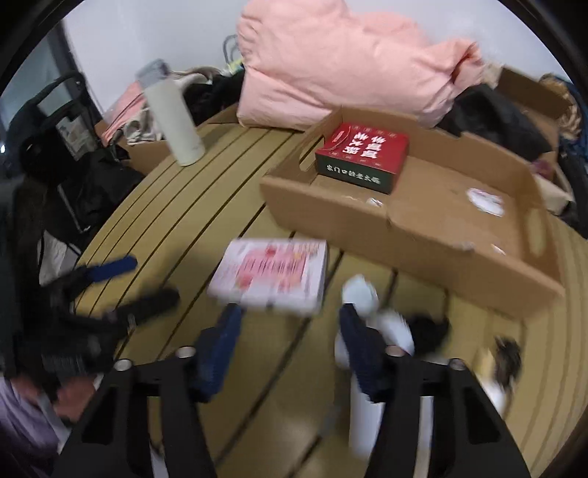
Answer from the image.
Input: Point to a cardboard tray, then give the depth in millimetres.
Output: (441, 235), 143 millimeters
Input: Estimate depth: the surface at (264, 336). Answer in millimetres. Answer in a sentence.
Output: Seen from the camera, the surface at (264, 336) lies at a depth of 187 millimeters.
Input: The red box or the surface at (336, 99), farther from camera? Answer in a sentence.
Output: Of the red box and the surface at (336, 99), the more remote from the camera is the surface at (336, 99).
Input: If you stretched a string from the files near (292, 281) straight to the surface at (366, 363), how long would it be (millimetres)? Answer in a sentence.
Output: No files in view, so I can't say.
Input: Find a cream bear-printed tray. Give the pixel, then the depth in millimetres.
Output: I can't find the cream bear-printed tray in this picture.
